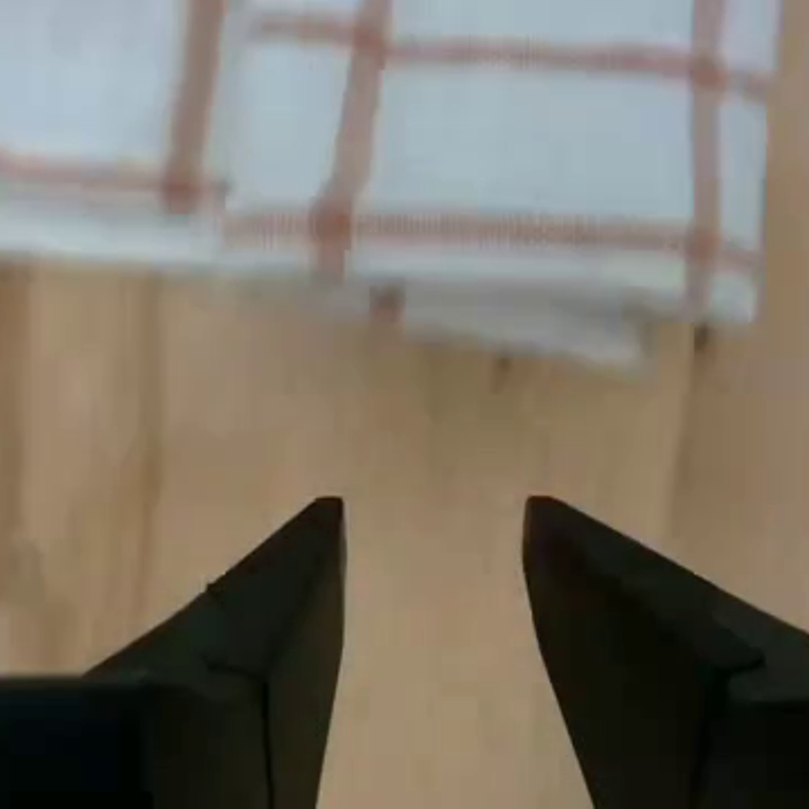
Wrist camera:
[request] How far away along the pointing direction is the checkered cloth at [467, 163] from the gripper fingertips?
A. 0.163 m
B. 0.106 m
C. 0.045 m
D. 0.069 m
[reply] D
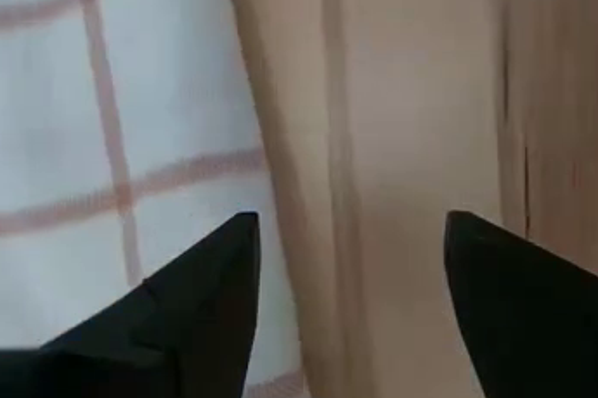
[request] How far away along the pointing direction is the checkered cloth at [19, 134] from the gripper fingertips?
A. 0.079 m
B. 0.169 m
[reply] A
